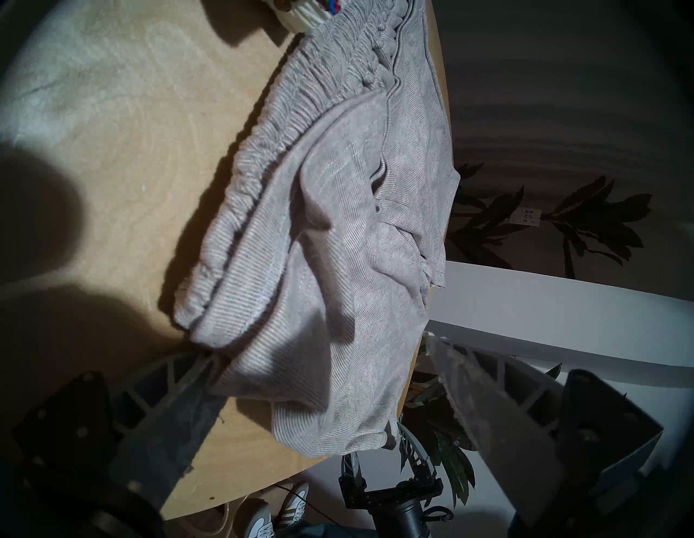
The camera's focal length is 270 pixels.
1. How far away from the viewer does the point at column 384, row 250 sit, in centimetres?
23.2
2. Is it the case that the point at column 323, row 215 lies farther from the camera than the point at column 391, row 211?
no
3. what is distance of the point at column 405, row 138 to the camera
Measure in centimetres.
22.5
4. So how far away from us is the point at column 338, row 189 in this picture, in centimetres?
13.8
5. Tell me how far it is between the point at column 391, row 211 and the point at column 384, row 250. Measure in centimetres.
3.4
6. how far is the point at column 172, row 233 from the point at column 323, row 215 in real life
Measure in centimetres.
6.4
